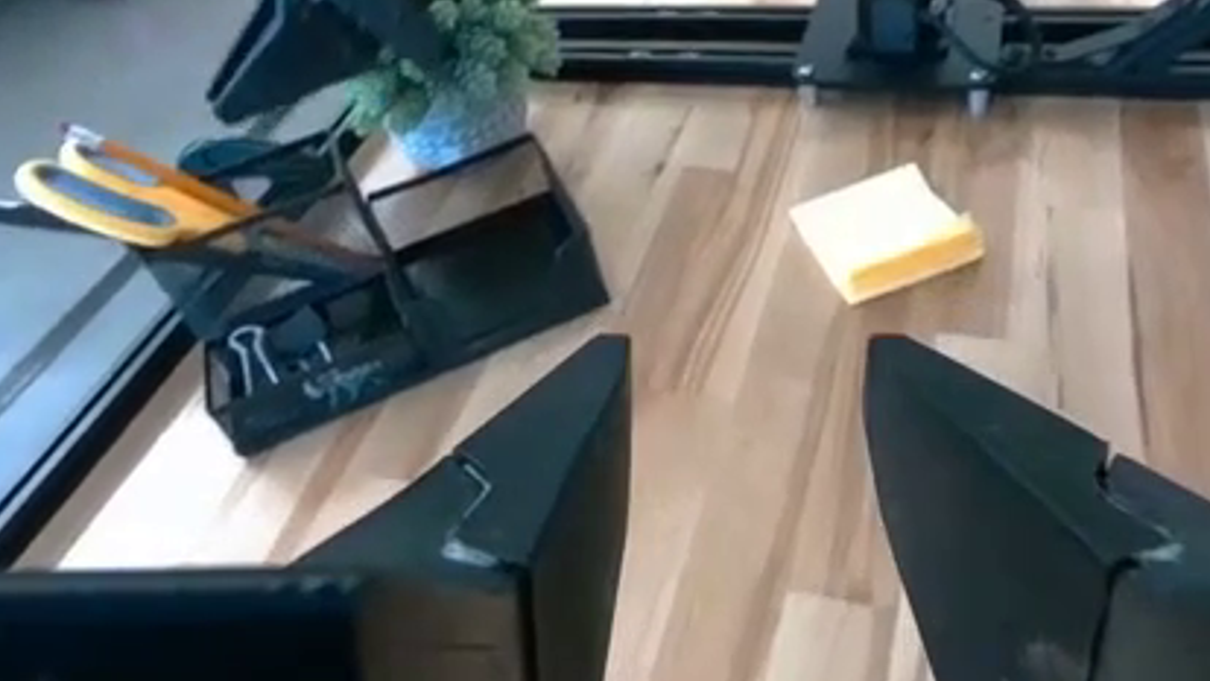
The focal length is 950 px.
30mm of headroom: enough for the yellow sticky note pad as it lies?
Yes.

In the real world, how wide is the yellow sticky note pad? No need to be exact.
78mm.

